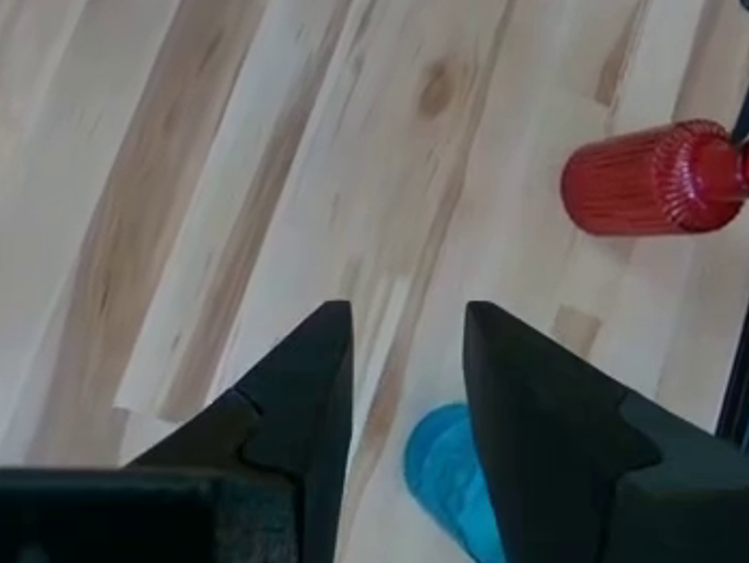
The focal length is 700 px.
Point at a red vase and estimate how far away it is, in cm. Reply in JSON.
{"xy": [662, 181], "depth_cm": 33.9}
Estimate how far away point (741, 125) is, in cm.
30.0
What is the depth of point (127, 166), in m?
0.365
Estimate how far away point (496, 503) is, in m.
0.091
